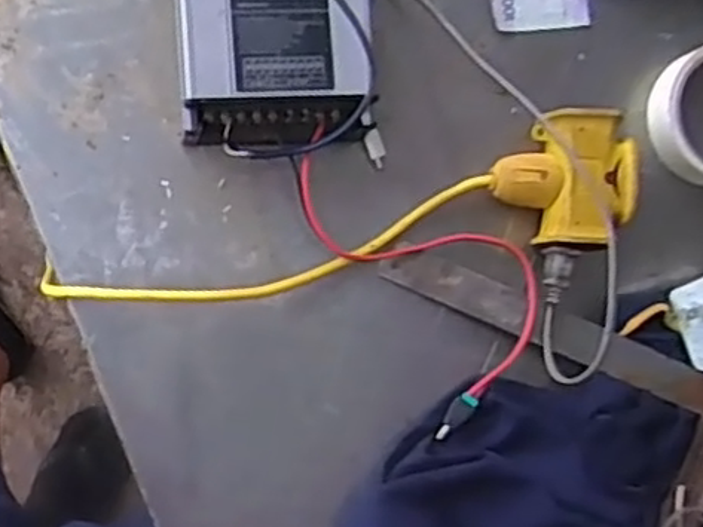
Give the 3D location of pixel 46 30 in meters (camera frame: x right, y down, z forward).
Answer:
(-0.180, -0.137, 0.534)

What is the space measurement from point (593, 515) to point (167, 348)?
0.900 ft

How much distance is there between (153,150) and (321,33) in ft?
0.389

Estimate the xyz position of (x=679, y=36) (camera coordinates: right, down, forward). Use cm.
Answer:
(22.0, -15.2, 66.0)

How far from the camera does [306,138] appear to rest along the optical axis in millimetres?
552

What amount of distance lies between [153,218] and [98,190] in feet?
0.119

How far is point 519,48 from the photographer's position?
628 millimetres

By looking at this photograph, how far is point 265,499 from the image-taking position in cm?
54.5

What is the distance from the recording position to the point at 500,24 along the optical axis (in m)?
0.623

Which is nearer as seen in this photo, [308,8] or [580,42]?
[308,8]

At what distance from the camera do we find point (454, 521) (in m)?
0.557

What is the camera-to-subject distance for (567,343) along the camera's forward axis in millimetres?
565

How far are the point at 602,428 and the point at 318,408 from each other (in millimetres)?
173

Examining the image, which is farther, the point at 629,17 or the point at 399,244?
the point at 629,17

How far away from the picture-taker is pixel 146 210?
1.769 feet

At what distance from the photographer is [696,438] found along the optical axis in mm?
591

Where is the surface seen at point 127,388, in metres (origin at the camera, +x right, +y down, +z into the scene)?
(-0.134, 0.075, 0.531)

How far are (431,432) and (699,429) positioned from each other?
16.9 centimetres

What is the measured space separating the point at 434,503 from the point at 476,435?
5.0 centimetres

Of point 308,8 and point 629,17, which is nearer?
point 308,8

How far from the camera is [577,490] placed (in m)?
0.555
